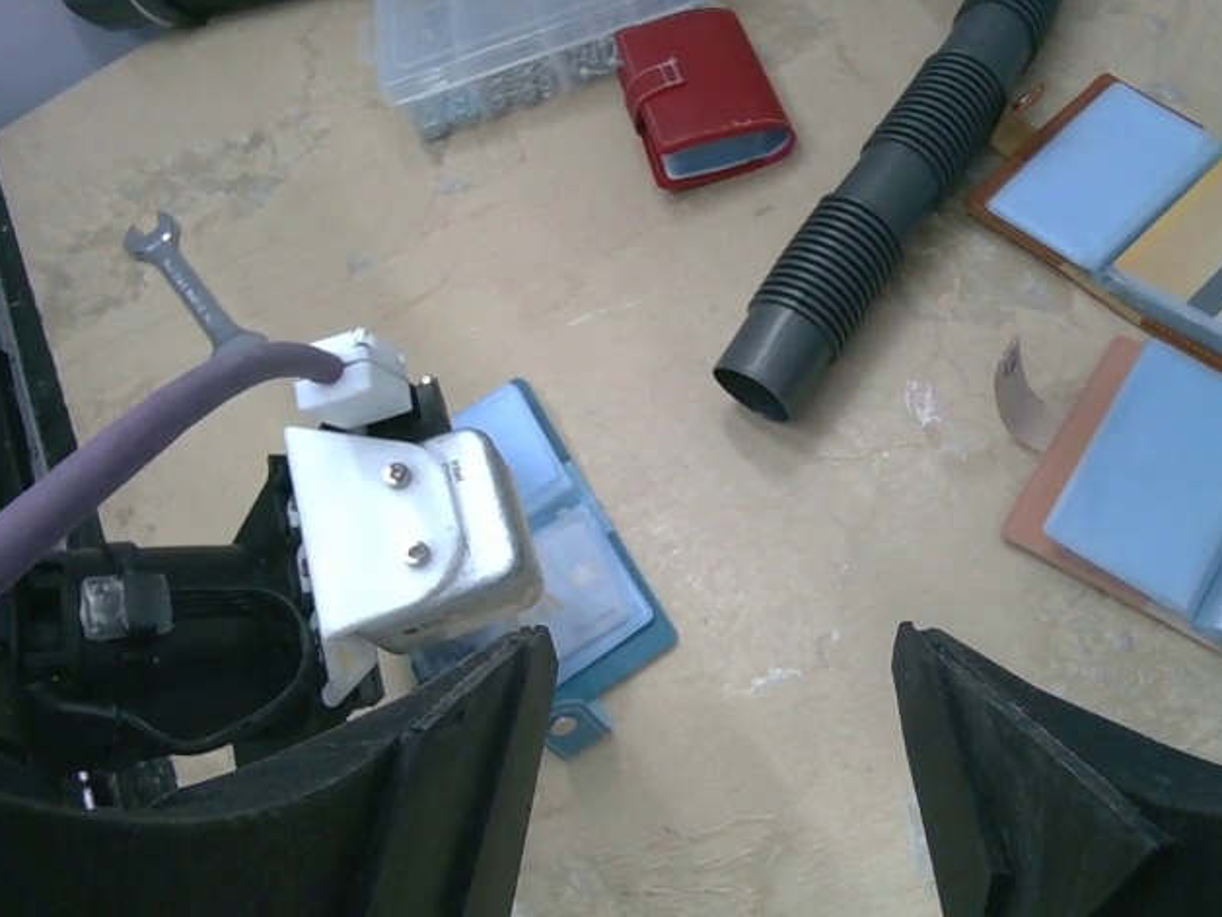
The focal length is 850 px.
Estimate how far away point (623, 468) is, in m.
0.386
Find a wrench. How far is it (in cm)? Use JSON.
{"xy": [187, 285], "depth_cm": 49.5}
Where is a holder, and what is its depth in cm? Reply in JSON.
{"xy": [590, 555], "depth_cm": 35.7}
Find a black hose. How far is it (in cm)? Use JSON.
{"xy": [888, 217], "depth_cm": 37.0}
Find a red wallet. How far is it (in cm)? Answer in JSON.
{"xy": [703, 100], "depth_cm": 43.4}
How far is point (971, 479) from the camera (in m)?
0.350
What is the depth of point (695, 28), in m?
0.461
